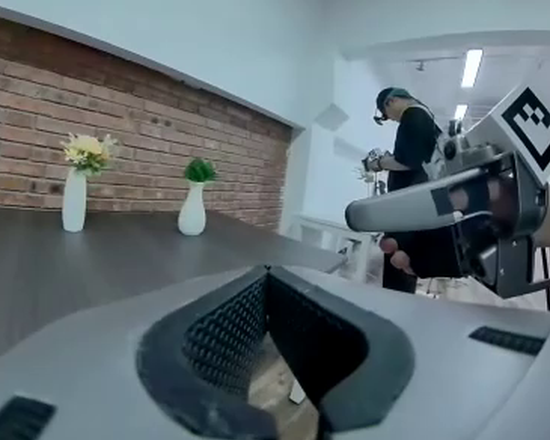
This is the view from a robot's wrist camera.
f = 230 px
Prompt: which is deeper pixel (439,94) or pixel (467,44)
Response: pixel (439,94)

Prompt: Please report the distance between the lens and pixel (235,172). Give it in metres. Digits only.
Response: 1.43

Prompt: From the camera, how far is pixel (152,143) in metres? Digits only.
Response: 0.96

